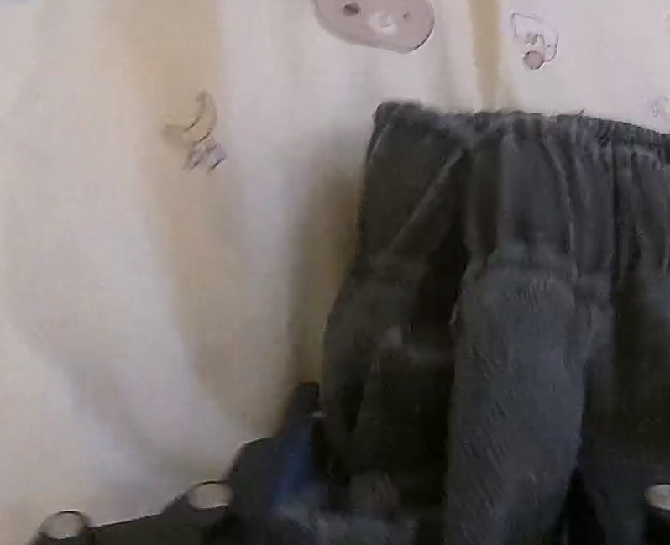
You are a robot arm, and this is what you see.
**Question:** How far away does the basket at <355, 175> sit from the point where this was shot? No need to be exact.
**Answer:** I don't see the basket anywhere in the frame.

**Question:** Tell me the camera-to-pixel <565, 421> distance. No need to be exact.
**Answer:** approx. 9 centimetres

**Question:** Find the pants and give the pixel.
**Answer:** <544, 365>

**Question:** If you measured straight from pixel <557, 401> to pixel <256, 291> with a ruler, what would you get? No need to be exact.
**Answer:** approx. 7 centimetres

